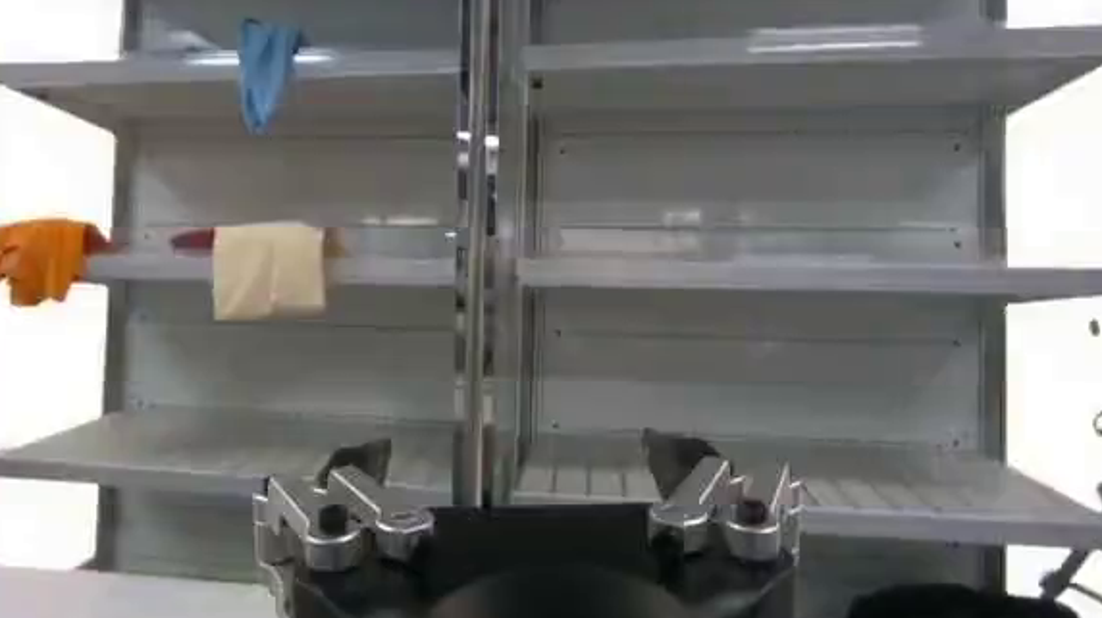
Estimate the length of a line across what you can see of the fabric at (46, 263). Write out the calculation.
Actual size ≈ 13.8 cm
Edges: (46, 220), (46, 299)
Size in pixels = 299 - 220 = 79 px
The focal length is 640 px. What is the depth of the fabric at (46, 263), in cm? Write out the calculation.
Distance from the camera = focal length * actual size / size in pixels = 640 * 13.8 / 79 = 111.8 cm
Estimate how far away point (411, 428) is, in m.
1.38
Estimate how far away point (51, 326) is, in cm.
163.5
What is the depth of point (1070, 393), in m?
1.22
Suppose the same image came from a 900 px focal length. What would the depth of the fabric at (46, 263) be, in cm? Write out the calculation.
Distance from the camera = focal length * actual size / size in pixels = 900 * 13.8 / 79 = 157.2 cm
